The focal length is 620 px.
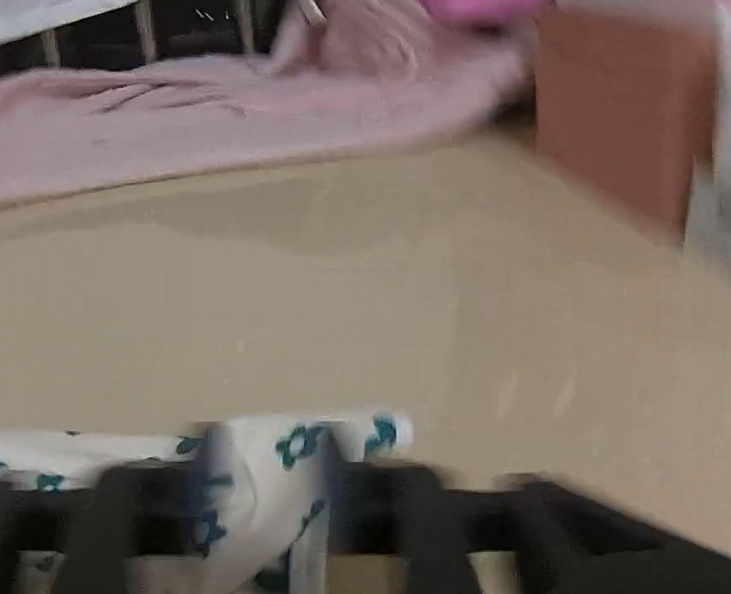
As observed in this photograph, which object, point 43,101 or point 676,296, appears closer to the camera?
point 676,296

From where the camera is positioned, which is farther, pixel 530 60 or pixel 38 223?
pixel 530 60

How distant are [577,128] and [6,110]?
60.0 cm

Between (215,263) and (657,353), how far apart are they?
0.24m

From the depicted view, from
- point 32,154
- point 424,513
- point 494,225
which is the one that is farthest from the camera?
point 32,154

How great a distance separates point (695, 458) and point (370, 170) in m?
0.34

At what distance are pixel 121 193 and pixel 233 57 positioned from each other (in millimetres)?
352

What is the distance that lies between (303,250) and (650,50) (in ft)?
0.80

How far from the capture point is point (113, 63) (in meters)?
0.72

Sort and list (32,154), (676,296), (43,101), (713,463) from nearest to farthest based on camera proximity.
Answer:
(713,463) → (676,296) → (32,154) → (43,101)

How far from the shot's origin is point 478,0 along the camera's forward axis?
55.3 cm

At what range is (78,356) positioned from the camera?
0.27 m

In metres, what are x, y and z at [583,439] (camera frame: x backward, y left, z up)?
(-0.217, -0.081, -0.052)

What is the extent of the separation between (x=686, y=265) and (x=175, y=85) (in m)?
0.58

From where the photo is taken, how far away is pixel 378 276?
0.33 metres

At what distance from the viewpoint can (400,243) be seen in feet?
1.19

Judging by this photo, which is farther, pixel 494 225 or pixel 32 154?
pixel 32 154

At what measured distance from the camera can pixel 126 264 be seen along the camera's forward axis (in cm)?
35.2

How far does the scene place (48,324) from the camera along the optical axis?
0.972ft

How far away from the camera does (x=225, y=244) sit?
368 millimetres

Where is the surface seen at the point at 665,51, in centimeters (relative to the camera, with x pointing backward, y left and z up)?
(-31.5, -17.9, 13.9)

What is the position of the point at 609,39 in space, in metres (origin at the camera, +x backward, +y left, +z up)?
(-0.361, -0.163, 0.164)

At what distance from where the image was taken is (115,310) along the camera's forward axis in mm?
306
